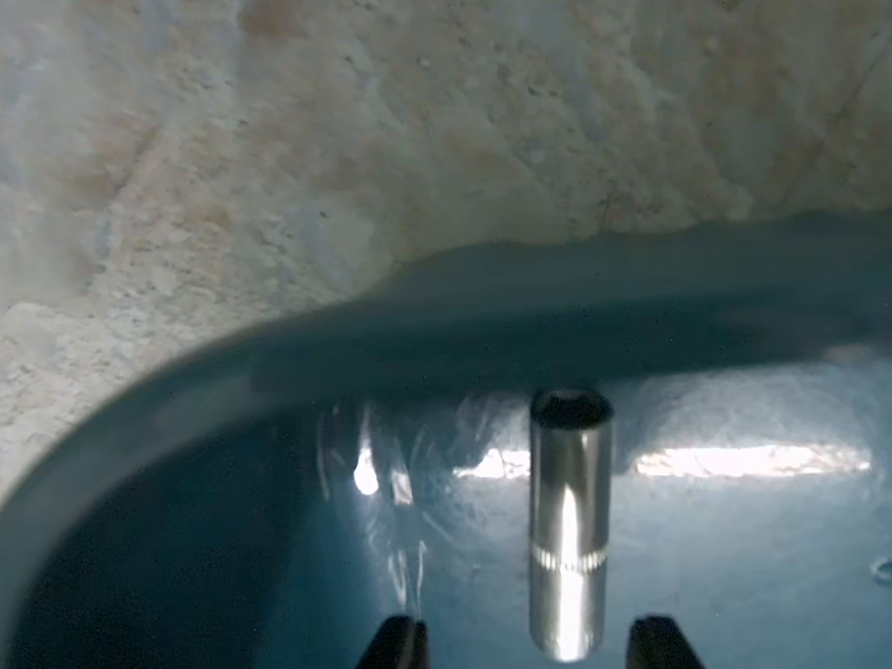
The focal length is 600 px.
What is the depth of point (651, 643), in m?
0.085
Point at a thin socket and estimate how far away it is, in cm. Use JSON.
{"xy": [570, 414], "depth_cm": 10.8}
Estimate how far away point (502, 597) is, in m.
0.129
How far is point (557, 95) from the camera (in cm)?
9.9
